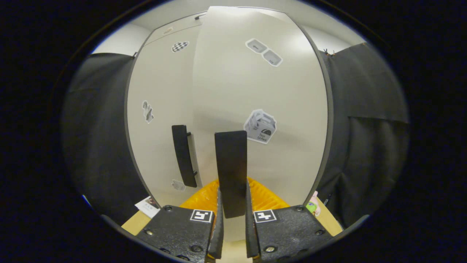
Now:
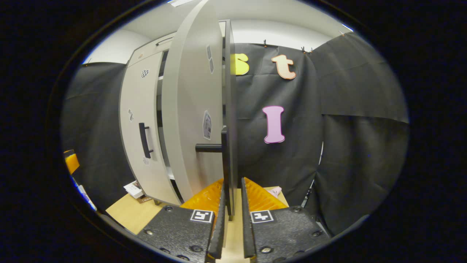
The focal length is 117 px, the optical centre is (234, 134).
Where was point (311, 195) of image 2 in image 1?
[333, 196]
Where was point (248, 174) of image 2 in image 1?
hidden
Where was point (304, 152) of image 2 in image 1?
[332, 154]
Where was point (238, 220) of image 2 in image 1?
hidden
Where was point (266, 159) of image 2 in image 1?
hidden
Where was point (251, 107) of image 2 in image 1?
hidden
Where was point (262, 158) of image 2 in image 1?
hidden
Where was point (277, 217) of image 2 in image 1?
on the gripper
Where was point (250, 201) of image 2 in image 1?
on the gripper
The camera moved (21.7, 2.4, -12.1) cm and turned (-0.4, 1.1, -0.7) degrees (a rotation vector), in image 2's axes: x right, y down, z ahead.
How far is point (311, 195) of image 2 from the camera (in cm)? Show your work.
In image 1: (333, 196)
Lens distortion: too large to triangulate
Depth ≈ 89.0 cm
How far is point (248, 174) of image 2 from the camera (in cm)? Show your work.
In image 1: hidden, so can't triangulate
Depth ≈ 93.4 cm
